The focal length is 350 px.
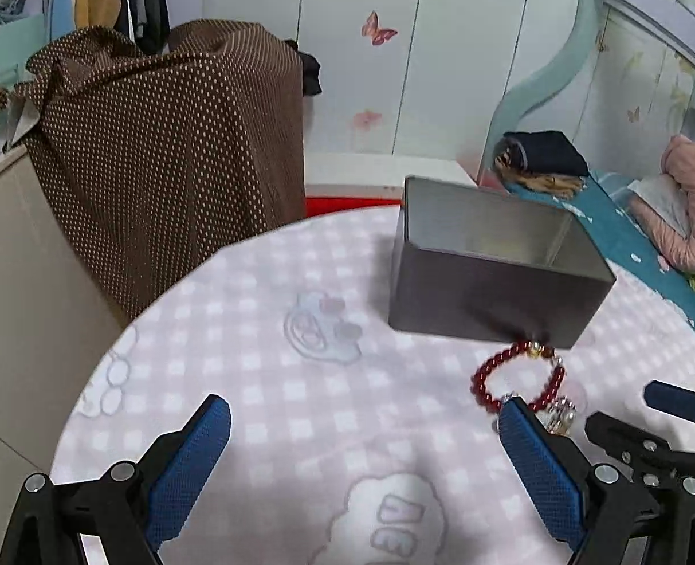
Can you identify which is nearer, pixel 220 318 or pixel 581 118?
pixel 220 318

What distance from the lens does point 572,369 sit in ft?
0.674

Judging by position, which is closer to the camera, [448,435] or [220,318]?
[448,435]

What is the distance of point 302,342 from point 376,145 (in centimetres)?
122.0

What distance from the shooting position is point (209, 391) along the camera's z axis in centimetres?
18.4

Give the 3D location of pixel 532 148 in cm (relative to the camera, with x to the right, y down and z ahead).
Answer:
(64.0, -48.0, 105.0)

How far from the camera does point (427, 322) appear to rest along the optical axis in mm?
218

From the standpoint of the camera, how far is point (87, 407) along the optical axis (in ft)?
0.530

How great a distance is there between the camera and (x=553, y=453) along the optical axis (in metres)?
0.073

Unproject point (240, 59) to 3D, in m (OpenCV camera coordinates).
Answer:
(-0.189, -0.389, 0.505)

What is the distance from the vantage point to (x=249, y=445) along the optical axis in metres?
0.162

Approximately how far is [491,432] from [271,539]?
0.129m

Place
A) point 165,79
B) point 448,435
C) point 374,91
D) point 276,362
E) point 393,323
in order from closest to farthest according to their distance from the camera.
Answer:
point 448,435 → point 276,362 → point 393,323 → point 165,79 → point 374,91

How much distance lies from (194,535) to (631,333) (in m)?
0.349

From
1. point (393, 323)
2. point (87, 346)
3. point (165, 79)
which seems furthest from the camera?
point (87, 346)

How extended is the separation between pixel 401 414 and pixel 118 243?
2.403 feet

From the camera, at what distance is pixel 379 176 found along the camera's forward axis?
113.3 cm

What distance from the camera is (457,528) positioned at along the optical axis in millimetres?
131

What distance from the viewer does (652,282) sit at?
0.768 m

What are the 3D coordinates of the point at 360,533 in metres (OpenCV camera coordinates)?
(0.004, 0.114, 0.131)

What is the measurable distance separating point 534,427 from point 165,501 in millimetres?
102

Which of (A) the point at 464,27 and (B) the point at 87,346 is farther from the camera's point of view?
(A) the point at 464,27

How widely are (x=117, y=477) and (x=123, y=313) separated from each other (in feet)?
2.974
